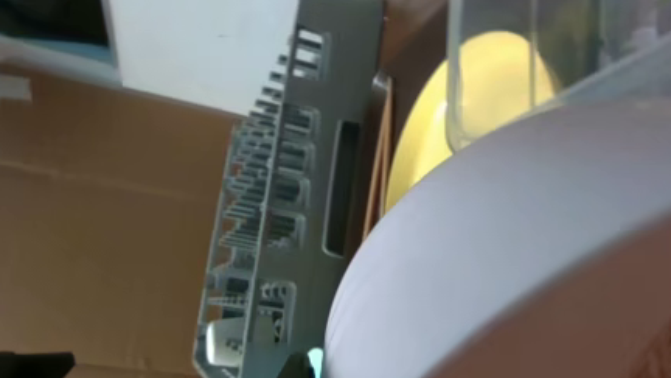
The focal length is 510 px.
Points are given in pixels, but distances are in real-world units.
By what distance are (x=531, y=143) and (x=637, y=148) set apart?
0.75 inches

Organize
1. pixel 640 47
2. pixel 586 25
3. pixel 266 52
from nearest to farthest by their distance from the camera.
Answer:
1. pixel 640 47
2. pixel 586 25
3. pixel 266 52

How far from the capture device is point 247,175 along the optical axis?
3.218ft

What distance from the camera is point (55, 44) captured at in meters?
0.987

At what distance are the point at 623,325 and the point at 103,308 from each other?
1092 millimetres

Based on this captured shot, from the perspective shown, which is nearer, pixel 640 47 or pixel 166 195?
pixel 640 47

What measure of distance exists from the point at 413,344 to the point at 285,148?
474 mm

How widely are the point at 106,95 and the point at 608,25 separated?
42.97 inches

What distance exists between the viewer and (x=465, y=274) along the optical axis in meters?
0.067

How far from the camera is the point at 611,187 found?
0.062 meters

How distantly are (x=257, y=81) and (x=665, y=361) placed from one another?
94.6 cm

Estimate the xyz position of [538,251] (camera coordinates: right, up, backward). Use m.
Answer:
(0.024, -0.007, -0.061)

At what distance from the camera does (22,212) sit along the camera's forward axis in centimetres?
101.6

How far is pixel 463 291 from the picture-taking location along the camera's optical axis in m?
0.065

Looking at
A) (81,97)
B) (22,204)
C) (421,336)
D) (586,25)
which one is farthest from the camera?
(81,97)

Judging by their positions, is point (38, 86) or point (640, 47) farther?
point (38, 86)

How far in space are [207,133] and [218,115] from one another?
5.0 centimetres

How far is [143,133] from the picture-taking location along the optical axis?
44.58 inches

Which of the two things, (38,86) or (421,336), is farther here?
(38,86)

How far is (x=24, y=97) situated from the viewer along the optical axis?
1057 millimetres

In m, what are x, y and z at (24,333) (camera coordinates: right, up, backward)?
(-0.628, -0.291, -0.976)

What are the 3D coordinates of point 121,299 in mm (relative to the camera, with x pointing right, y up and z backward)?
(-457, -236, -1052)

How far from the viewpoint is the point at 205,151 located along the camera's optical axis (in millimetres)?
1173
